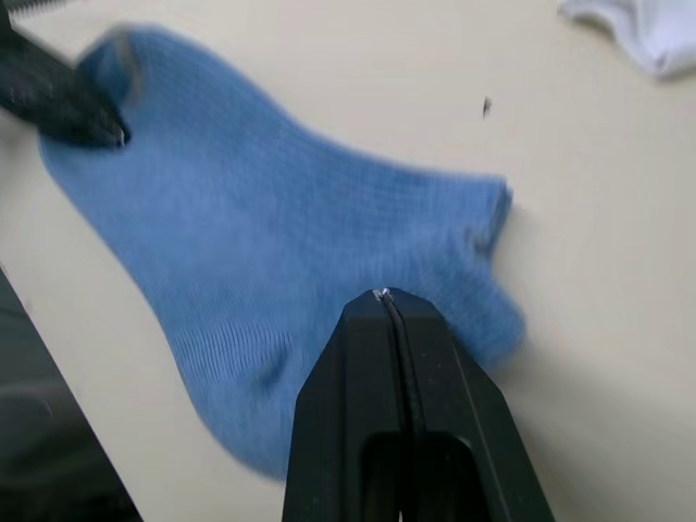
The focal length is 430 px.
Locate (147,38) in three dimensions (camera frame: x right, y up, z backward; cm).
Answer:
(-8.3, 9.2, -17.5)

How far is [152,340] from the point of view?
126 mm

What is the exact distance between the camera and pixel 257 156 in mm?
148

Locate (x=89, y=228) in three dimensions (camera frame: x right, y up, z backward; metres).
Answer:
(-0.099, 0.012, -0.162)

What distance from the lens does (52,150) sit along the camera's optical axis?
0.606 feet

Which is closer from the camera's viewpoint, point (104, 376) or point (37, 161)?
point (104, 376)

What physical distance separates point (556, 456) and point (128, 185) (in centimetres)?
16.5

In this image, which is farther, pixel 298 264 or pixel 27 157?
pixel 27 157

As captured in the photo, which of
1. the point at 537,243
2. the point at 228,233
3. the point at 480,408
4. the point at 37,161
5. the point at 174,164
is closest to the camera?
the point at 480,408

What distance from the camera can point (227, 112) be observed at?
0.519ft

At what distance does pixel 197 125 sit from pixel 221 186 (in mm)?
33

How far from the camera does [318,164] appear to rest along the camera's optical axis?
135 mm

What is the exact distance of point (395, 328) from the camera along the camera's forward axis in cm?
7.4

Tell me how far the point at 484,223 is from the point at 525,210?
0.019 m

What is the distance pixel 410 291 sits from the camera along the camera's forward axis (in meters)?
0.098

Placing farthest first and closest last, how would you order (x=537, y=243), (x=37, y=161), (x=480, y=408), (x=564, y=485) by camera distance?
1. (x=37, y=161)
2. (x=537, y=243)
3. (x=564, y=485)
4. (x=480, y=408)

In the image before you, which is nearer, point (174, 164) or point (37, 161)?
point (174, 164)

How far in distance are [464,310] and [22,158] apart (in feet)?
0.722

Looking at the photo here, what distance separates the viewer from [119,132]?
179 millimetres

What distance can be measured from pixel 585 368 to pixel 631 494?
0.083 feet

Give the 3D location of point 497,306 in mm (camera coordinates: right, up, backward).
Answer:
(32, -10, -92)

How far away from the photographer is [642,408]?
0.092 metres

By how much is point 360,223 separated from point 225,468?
2.80 inches
